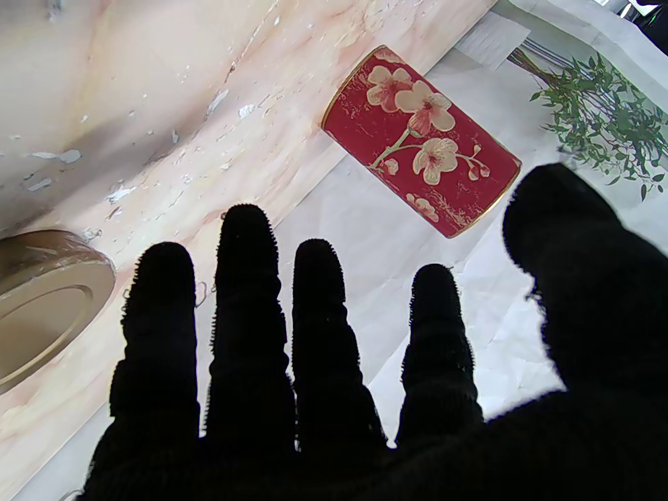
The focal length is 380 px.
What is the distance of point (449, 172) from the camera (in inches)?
13.17

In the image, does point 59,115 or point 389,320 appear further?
point 389,320

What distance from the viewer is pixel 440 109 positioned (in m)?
0.339

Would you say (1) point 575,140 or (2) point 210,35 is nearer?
(2) point 210,35

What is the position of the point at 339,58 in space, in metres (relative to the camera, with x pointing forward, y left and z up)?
(0.283, -0.004, 0.144)

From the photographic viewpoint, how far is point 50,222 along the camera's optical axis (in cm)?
14.3

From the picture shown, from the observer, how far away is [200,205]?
10.22 inches

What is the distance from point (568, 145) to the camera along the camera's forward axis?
766 mm

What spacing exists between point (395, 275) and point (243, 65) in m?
0.448

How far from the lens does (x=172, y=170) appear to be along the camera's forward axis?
7.66 inches

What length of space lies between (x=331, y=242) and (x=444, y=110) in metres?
0.295

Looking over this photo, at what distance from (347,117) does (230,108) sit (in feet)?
0.544

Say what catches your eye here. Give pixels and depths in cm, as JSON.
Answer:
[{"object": "tin", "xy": [420, 143], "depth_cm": 33.5}, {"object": "marble table", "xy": [140, 84], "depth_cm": 13.2}]

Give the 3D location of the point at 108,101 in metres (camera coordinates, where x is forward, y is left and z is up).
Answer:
(0.125, 0.078, 0.051)

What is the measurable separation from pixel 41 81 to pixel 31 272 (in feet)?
0.219

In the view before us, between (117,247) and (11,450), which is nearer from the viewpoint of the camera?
(117,247)

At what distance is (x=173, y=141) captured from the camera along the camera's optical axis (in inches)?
6.89

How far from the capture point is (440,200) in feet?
1.135
